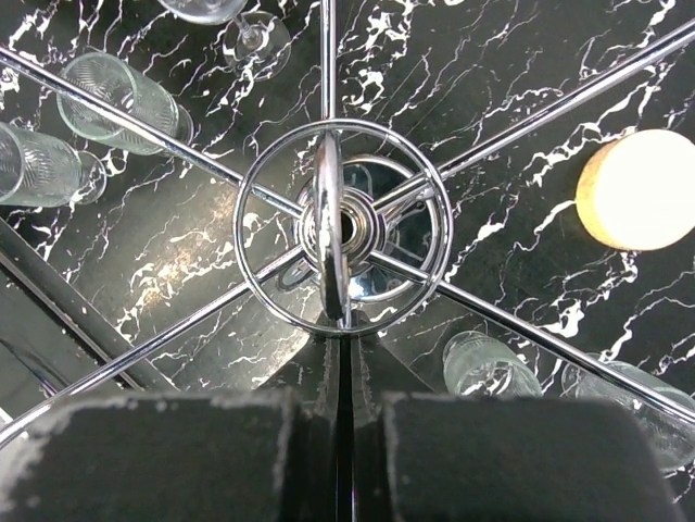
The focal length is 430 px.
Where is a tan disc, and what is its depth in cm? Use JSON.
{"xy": [635, 189], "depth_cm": 38.2}
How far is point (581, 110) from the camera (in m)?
0.42
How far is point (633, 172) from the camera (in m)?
0.38
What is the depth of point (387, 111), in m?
0.43
